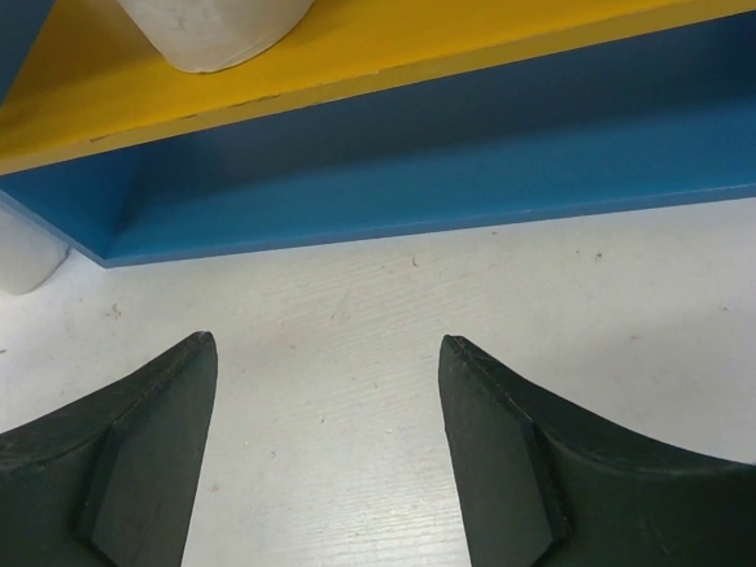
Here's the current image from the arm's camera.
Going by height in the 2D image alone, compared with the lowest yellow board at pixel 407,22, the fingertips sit lower.
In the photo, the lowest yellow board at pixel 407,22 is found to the right of the gripper.
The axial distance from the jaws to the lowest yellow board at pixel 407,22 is 0.18 m.
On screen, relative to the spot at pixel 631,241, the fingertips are lower.
